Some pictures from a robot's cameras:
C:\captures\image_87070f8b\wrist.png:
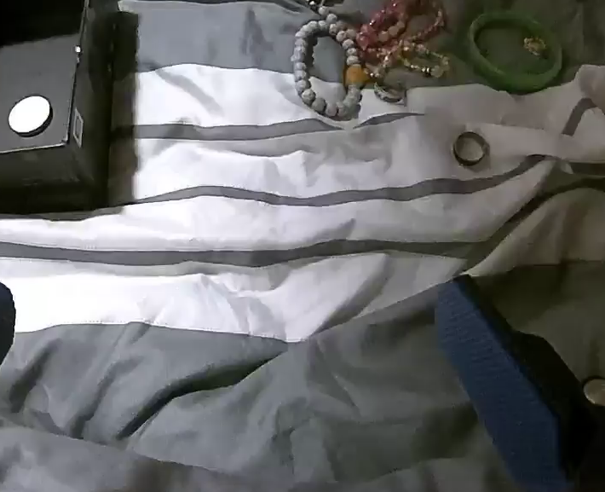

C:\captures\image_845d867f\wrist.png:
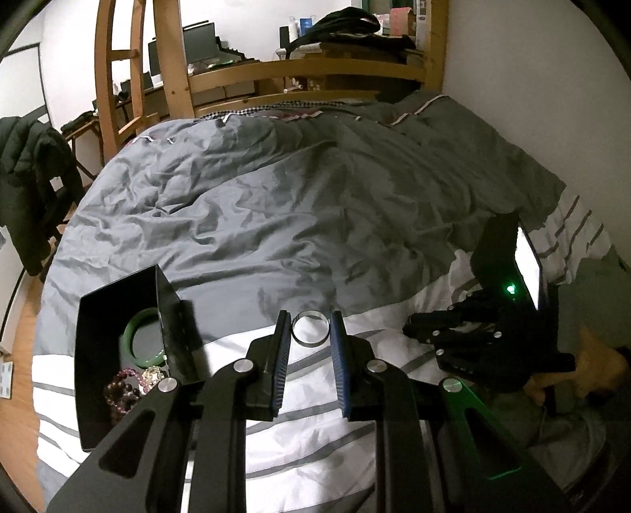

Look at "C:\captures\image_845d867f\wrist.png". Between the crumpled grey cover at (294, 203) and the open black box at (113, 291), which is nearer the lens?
The open black box, I think.
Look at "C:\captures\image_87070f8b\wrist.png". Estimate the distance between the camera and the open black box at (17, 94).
0.312 m.
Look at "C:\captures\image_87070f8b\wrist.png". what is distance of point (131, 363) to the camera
Approximately 0.218 m.
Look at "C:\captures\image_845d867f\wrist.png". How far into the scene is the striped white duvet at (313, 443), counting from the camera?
Estimated at 0.148 m.
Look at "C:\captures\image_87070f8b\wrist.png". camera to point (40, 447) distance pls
The depth is 0.173 m.
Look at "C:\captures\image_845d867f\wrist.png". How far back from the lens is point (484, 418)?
Somewhere near 0.046 m.
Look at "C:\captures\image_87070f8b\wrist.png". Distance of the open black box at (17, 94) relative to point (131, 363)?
roughly 0.218 m
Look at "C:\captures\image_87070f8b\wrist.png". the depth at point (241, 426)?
It's about 0.208 m away.
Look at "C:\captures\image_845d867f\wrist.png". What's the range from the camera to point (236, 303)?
Around 0.250 m.
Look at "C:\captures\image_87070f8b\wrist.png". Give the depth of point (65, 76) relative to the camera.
It's 0.318 m away.
